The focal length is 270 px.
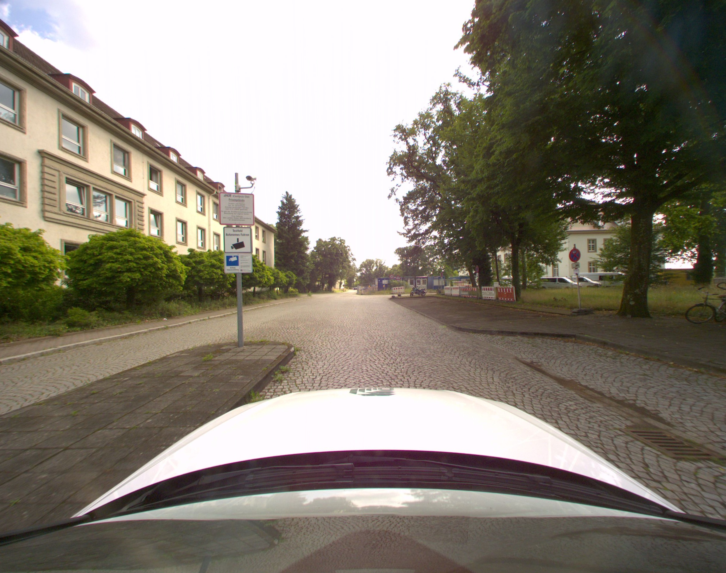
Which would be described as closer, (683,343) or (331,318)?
(683,343)

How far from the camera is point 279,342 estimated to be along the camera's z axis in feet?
21.1

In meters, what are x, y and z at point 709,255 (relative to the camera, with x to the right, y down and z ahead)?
(31.60, -2.72, 25.12)

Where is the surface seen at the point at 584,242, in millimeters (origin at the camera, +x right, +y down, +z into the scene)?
(35229, -6805, 44246)

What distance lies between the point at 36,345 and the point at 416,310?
53.9 feet

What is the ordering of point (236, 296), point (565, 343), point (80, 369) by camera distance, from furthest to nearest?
1. point (236, 296)
2. point (565, 343)
3. point (80, 369)

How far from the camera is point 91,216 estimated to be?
52.6ft

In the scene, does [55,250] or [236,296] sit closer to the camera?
[55,250]

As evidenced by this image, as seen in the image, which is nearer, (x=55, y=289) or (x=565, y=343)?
(x=565, y=343)

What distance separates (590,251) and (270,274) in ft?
162

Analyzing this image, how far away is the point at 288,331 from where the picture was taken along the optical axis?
938cm

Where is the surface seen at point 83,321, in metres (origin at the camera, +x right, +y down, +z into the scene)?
(-10.94, 1.40, 10.45)

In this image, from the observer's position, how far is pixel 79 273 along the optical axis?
12.2m

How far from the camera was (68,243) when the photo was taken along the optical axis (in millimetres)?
14869

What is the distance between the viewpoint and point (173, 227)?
23254 millimetres

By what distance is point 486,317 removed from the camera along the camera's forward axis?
41.0ft

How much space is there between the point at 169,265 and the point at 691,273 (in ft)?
150

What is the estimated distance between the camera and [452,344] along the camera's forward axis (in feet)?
24.0

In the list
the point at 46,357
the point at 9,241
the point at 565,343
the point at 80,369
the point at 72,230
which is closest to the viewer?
the point at 80,369

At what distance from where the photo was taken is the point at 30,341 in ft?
28.5

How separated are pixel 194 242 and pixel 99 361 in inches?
931

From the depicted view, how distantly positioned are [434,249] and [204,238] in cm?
2457

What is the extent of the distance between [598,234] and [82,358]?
59.2 metres
